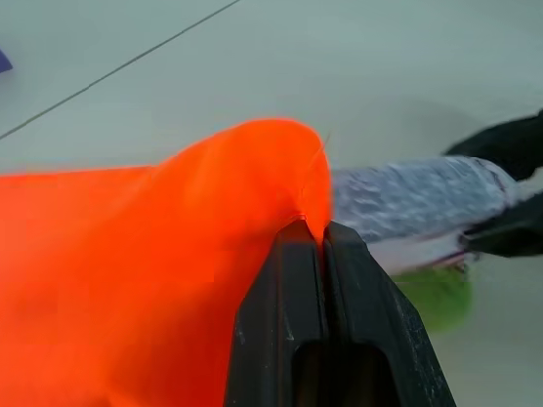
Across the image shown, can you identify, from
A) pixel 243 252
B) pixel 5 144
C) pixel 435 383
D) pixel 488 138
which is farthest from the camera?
pixel 5 144

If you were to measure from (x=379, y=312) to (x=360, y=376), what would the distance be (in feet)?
0.034

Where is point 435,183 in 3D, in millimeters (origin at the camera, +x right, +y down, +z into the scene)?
(55, -7, 129)

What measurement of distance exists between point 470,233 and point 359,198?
0.144ft

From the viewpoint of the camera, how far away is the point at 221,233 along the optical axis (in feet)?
0.348

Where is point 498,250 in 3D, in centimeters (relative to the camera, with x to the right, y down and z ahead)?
(7.8, 1.6, 13.0)

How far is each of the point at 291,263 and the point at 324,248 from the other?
10 mm

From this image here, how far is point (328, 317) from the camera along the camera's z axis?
68mm

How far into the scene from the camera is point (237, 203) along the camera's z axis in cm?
10.7

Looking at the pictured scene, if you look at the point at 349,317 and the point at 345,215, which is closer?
the point at 349,317

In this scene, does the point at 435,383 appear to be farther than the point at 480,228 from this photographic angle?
No

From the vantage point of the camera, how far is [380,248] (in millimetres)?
120

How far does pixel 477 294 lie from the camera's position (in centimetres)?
17.9

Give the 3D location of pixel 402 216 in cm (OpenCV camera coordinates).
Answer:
(4.1, 0.4, 12.1)

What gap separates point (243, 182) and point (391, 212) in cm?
4.8

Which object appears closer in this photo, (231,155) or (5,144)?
(231,155)

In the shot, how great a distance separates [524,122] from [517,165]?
21mm

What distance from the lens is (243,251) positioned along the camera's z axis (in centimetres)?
10.5

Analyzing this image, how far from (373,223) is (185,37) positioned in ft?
0.827

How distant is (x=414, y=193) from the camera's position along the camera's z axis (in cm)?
12.5

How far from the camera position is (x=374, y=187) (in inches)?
4.81

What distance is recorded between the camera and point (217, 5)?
0.339 metres

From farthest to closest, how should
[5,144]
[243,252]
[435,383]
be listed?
[5,144], [243,252], [435,383]
